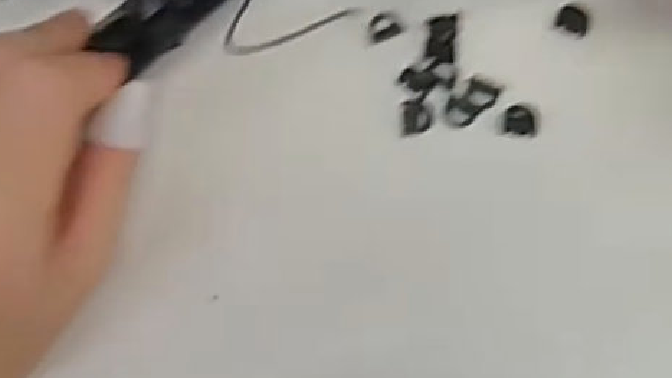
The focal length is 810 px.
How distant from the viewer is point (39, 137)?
0.591 ft

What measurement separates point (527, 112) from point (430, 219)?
43 millimetres

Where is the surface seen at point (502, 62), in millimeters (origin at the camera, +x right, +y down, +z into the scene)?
(50, -38, 240)

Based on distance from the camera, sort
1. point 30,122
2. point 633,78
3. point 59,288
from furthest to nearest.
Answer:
point 633,78, point 59,288, point 30,122

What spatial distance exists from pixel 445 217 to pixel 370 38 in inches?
2.30

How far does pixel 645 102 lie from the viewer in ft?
0.78

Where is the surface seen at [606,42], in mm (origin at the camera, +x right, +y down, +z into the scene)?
(81, -44, 237)

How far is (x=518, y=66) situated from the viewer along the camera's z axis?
0.24 m

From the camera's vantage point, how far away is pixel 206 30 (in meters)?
0.24

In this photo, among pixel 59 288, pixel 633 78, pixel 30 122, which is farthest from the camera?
pixel 633 78

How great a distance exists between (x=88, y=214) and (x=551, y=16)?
5.63 inches

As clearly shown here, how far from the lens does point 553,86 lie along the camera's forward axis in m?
0.24

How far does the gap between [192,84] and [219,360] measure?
80 mm

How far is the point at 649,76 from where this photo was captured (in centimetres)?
23.7

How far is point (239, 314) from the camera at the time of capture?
23.9 cm

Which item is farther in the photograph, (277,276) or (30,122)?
(277,276)

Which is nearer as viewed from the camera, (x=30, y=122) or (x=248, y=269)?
(x=30, y=122)

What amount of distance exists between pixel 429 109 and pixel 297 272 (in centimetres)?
6.2

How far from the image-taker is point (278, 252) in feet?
0.79

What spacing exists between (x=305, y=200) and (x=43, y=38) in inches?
3.28

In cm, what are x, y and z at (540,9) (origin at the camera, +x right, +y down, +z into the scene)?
(6.1, -5.4, 23.9)

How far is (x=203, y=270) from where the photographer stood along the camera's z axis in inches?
9.39

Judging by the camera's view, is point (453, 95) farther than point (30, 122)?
Yes
